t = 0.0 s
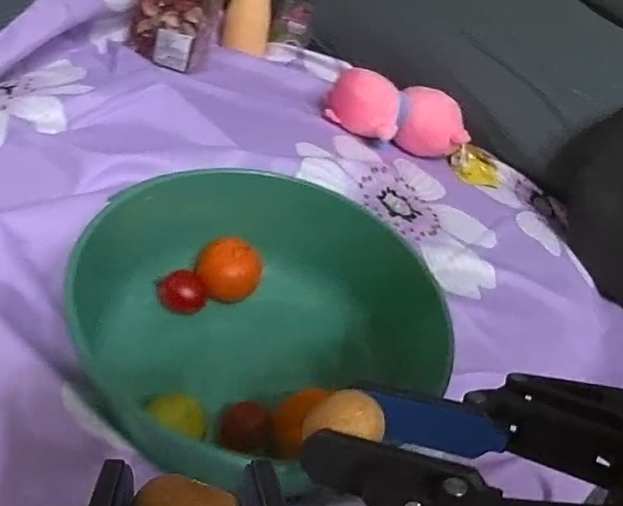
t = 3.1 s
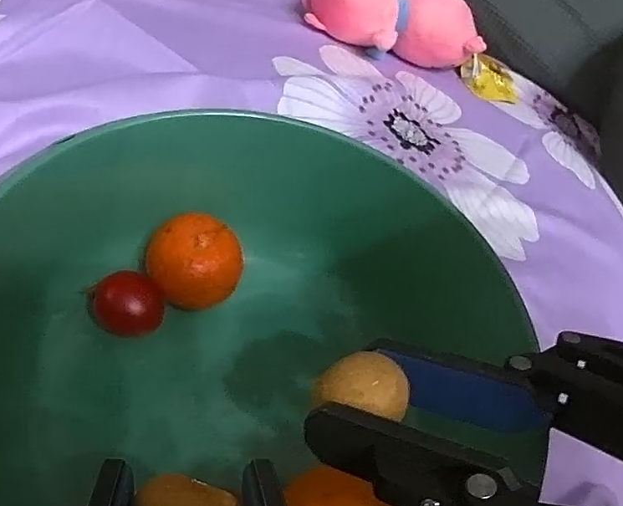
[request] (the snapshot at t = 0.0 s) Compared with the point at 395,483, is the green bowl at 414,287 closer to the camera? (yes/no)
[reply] No
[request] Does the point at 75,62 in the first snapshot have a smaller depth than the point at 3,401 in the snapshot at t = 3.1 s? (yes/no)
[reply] No
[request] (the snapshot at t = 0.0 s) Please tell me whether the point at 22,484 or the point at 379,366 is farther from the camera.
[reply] The point at 379,366
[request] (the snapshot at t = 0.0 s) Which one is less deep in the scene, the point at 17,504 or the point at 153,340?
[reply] The point at 17,504
